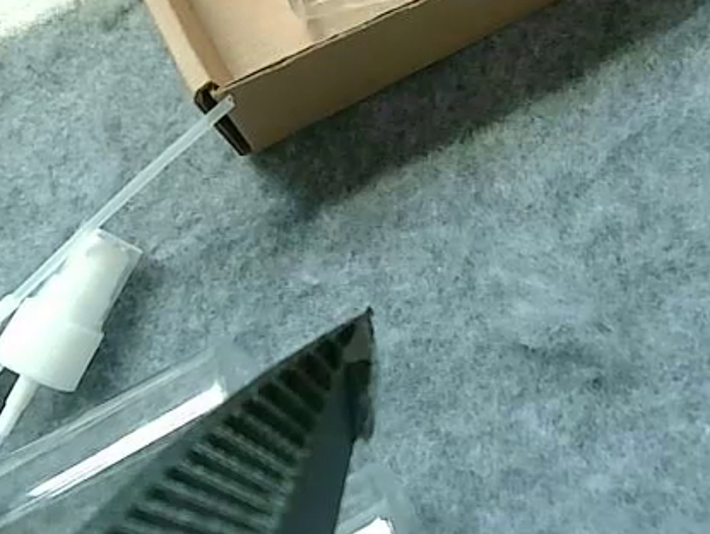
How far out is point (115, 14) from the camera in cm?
23.7

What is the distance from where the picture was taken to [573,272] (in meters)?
0.20

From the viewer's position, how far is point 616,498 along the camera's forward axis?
0.19m

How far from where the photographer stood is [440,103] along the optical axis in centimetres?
21.5

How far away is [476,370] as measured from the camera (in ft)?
0.65

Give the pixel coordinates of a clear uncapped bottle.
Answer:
(53, 476)

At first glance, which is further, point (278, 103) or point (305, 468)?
point (278, 103)

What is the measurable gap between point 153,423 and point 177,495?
0.387 ft

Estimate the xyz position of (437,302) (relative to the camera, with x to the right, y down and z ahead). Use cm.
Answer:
(2.2, 0.9, 20.4)

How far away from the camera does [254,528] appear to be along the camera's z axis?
9.1cm

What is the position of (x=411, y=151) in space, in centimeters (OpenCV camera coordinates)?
(1.6, -3.2, 21.3)

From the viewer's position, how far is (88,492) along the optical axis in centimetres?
20.6

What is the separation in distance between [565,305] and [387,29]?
0.272ft

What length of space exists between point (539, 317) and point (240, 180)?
0.298ft

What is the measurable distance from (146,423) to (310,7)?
12.6cm

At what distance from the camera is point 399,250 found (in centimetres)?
20.8

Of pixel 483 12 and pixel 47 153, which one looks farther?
pixel 47 153

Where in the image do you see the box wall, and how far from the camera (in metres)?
(462, 31), 0.206 metres

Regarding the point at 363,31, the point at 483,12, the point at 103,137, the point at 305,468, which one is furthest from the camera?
the point at 103,137
